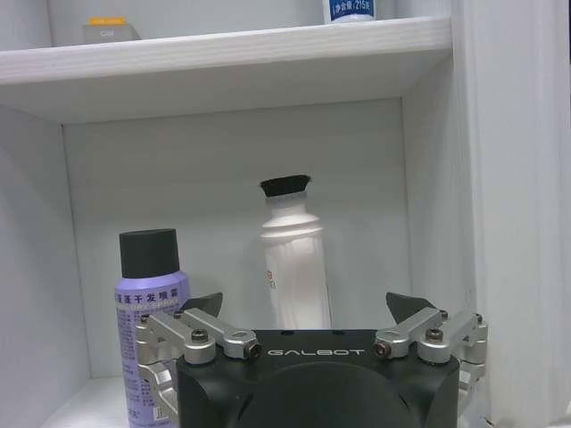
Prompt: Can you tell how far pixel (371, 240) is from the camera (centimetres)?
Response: Around 28 cm.

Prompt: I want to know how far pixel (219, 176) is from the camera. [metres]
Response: Estimated at 0.28 m.

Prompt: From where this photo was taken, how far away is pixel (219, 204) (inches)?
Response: Maybe 11 in.

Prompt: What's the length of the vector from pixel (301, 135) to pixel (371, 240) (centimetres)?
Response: Close to 10 cm.

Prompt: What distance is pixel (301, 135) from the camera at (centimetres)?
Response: I'd estimate 27 cm.

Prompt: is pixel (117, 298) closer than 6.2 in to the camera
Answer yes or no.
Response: no

